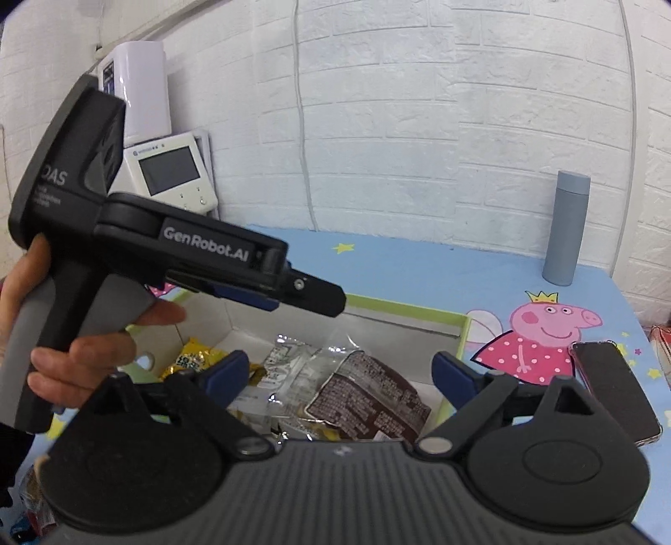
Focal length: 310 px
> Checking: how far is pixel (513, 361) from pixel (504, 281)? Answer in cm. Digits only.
19
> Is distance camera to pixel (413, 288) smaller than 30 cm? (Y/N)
N
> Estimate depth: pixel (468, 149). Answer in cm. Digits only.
50
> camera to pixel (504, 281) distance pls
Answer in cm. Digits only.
46
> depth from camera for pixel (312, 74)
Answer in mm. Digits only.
544
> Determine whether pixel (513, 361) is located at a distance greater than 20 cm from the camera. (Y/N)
Y
